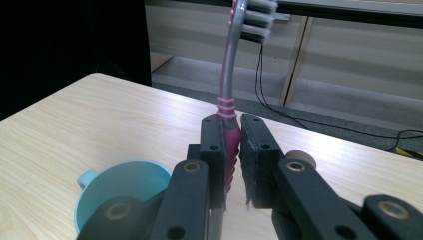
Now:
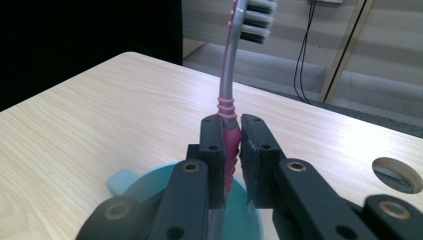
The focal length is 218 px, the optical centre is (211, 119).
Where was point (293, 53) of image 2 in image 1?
[253, 63]
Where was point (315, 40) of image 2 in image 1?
[270, 52]
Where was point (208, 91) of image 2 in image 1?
[164, 106]
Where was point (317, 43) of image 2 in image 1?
[273, 54]
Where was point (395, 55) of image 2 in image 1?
[336, 63]
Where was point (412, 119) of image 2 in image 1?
[356, 117]
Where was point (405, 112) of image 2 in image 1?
[351, 111]
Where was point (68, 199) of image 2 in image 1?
[45, 202]
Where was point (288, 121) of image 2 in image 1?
hidden
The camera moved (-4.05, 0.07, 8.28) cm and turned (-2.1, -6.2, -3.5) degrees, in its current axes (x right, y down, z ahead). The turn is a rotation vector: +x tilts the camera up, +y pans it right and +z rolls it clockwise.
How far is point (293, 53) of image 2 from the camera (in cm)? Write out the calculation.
Match in image 1: (253, 63)
Lens distortion: small
Without the rotation = (253, 63) rotated by (2.1, 6.2, 3.5) degrees = (282, 56)
Parallax in x = 282 − 293 = -11 px
Pixels from centre = 282 − 211 = 71 px
Depth = (focal length × move right − pixels from centre × move ahead) ÷ parallax = (218 × (-4.05) − 71 × 8.28) ÷ (-11) = (-882.9 − 587.88) ÷ (-11) = -1470.78 ÷ (-11) = 133.7 cm
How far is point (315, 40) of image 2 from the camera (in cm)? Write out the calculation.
Match in image 1: (270, 52)
Lens distortion: small
Without the rotation = (270, 52) rotated by (2.1, 6.2, 3.5) degrees = (302, 45)
Parallax in x = 302 − 315 = -13 px
Pixels from centre = 302 − 211 = 91 px
Depth = (focal length × move right − pixels from centre × move ahead) ÷ parallax = (218 × (-4.05) − 91 × 8.28) ÷ (-13) = (-882.9 − 753.48) ÷ (-13) = -1636.38 ÷ (-13) = 125.9 cm
